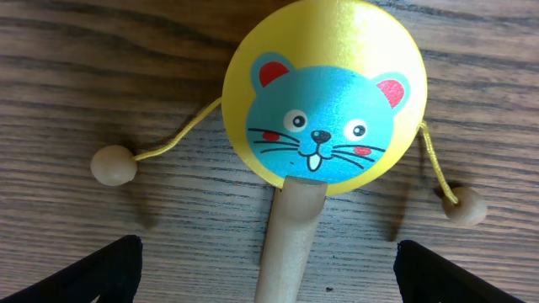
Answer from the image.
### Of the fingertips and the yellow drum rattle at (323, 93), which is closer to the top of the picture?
The yellow drum rattle at (323, 93)

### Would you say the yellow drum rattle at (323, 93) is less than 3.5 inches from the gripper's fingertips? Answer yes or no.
Yes

